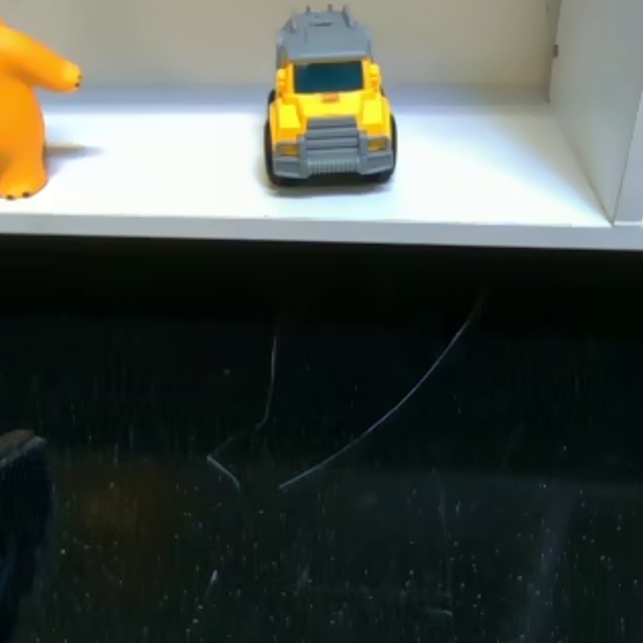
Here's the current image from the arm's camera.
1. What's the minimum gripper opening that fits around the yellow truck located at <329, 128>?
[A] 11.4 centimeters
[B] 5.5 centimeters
B
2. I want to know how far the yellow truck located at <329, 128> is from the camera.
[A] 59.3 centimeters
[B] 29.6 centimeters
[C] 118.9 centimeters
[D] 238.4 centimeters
B
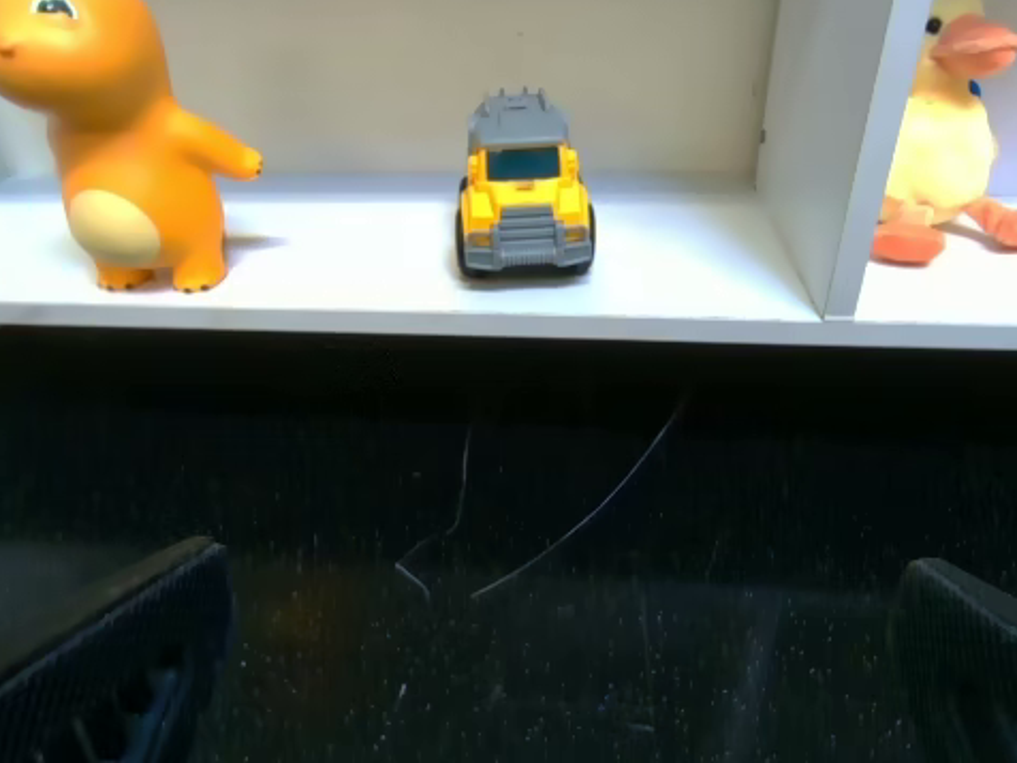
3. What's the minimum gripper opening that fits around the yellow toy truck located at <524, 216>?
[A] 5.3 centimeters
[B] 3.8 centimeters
A
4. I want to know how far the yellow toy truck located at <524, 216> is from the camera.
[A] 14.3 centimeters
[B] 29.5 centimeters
B
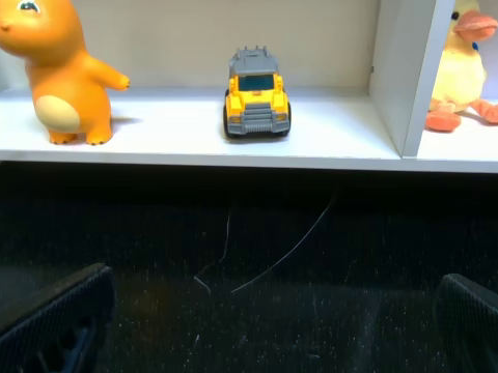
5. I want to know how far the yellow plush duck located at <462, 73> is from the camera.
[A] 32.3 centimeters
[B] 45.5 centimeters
A
